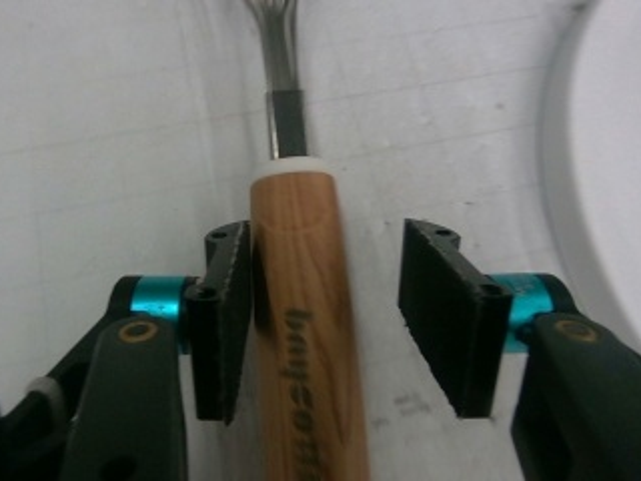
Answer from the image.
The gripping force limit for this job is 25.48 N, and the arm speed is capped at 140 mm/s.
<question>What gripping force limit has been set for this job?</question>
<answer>The gripping force limit is set at 25.48 N.</answer>
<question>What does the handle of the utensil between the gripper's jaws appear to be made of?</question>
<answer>Wood, or a wood-like material.</answer>
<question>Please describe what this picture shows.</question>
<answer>The two dark jaws of a gripper are positioned on either side of a utensil with a brown handle and metal wires at its top, lying on a pale surface beside part of a white, curved-edged object.</answer>
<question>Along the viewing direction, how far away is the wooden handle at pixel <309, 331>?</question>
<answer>About 8.1cm from the camera.</answer>
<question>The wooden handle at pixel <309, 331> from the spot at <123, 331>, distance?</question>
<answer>They're about 3.3cm apart.</answer>
